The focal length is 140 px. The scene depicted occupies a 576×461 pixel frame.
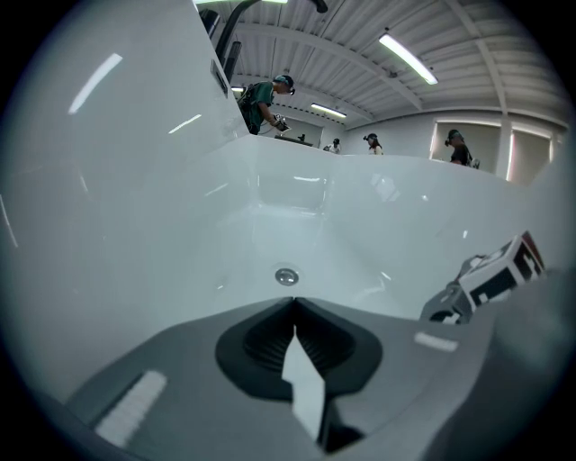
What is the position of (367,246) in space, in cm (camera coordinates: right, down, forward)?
(33.3, 7.6, 54.1)

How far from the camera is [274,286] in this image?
32.7 centimetres

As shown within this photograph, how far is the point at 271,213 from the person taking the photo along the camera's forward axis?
75.2cm

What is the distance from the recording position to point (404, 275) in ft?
1.194

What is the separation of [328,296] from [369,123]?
582.9cm

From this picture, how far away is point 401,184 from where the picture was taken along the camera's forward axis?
423mm

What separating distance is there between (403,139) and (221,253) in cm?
470.4

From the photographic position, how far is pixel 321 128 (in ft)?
15.465

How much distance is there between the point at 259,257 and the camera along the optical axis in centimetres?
41.6

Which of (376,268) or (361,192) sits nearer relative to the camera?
(376,268)

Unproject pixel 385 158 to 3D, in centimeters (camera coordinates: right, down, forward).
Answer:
(43.4, -32.6, 50.5)

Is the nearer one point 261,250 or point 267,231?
point 261,250

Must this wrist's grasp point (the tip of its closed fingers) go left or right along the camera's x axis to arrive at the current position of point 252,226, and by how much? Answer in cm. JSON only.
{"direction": "left", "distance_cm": 17.7}

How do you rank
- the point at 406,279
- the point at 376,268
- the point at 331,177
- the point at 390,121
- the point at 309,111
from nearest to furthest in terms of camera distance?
the point at 406,279
the point at 376,268
the point at 331,177
the point at 390,121
the point at 309,111

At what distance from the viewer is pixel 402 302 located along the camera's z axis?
326mm

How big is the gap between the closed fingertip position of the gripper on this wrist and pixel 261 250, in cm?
35.5

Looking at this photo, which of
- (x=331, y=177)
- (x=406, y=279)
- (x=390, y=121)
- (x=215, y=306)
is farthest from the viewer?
(x=390, y=121)

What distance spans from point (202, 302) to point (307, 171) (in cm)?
85.4

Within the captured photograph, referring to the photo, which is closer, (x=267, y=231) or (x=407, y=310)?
(x=407, y=310)

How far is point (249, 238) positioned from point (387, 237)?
531 millimetres

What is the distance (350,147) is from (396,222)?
18.654 ft

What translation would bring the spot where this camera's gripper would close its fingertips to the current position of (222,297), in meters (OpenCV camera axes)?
(-0.161, 0.101, 0.156)

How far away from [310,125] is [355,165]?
5495 mm

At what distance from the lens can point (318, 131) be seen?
15.516 ft

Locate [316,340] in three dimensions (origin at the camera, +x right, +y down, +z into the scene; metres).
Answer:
(0.017, 0.076, 0.076)

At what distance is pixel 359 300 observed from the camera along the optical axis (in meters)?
0.325

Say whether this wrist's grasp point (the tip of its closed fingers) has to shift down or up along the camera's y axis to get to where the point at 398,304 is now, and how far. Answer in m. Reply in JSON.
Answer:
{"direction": "down", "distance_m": 0.181}
